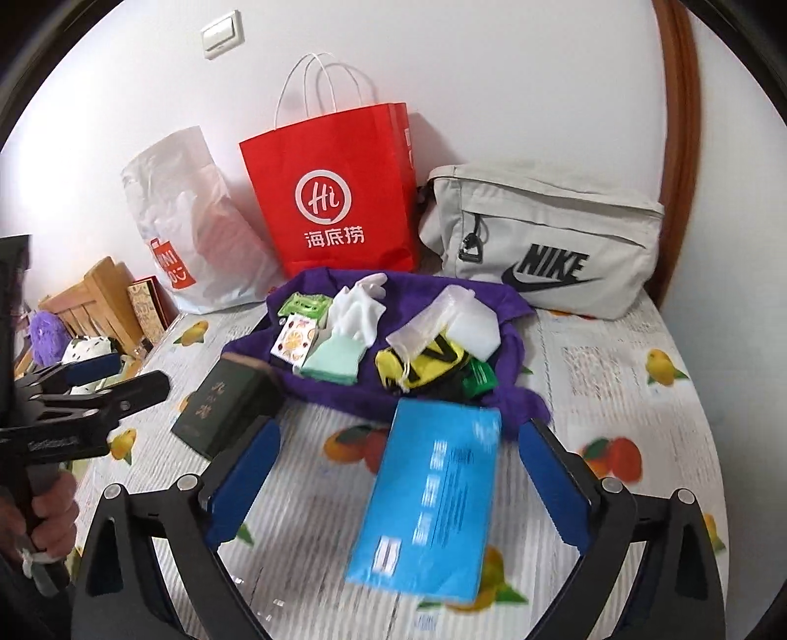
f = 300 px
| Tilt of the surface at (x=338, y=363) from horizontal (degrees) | 8 |
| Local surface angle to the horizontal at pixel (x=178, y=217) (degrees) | 75 |
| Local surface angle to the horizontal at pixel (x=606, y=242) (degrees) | 61 |
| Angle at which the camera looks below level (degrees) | 40 |
